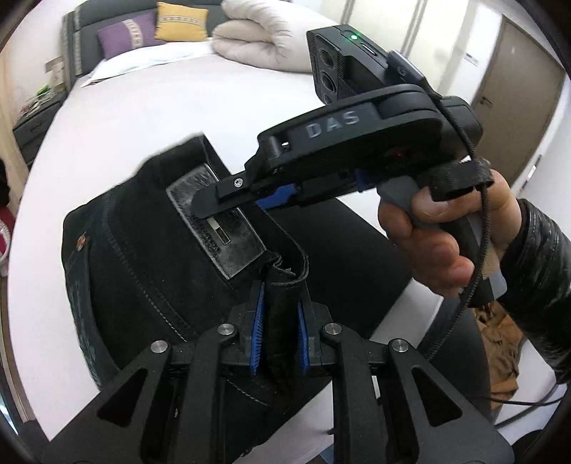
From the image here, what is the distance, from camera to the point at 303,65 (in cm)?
78.2

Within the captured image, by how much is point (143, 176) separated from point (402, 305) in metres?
0.276

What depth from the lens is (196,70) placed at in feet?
2.273

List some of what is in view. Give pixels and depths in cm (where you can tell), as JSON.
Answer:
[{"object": "grey leather label", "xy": [217, 221]}, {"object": "yellow pillow", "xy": [182, 21]}, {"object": "white bed", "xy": [178, 106], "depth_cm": 43.0}, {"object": "purple pillow", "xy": [125, 36]}, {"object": "folded duvet", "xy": [264, 36]}, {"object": "brown garment", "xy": [500, 338]}]

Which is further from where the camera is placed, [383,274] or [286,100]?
[286,100]

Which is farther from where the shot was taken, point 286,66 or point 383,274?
point 286,66

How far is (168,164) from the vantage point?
0.150 meters

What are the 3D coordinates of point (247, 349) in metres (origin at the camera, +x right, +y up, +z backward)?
(-0.012, -0.041, -0.070)

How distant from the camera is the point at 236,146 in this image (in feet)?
1.116

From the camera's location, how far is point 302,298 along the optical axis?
9.8 cm

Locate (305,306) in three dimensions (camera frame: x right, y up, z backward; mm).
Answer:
(10, -32, -93)

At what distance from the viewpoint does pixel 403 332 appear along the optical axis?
19.0 centimetres

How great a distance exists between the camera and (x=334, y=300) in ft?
0.647

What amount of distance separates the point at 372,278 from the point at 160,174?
22.4cm

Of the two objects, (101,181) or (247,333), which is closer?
(247,333)

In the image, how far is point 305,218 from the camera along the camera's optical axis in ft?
0.840

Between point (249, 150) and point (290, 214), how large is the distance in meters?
0.152

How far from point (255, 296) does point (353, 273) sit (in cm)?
15.0
